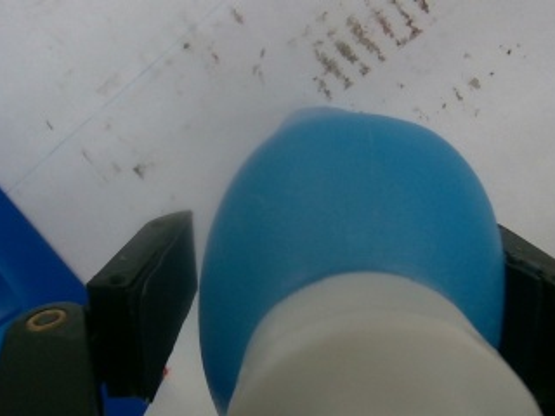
### Which one is more in the foreground, the surface at (26, 125) or the surface at (14, 314)?
the surface at (14, 314)

### The surface at (49, 47) — depth? No need to be exact.
0.21 m

### Quick one: depth of the surface at (446, 115)? No need to be exact.
0.21 m

### how far is the surface at (19, 247) from the surface at (200, 66) in real life
No need to be exact.
0.15 m

